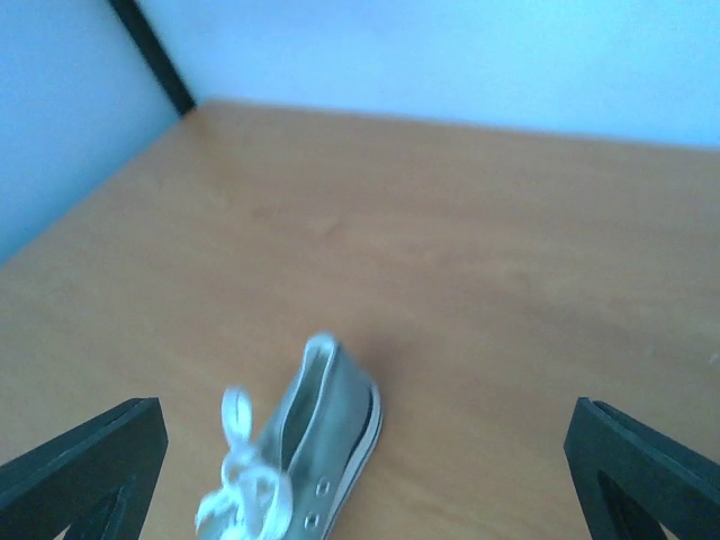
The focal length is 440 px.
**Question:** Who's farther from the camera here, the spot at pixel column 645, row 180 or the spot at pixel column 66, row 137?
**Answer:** spot at pixel column 66, row 137

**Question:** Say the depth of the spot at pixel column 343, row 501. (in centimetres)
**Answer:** 27.6

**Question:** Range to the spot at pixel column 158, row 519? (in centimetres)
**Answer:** 30.3

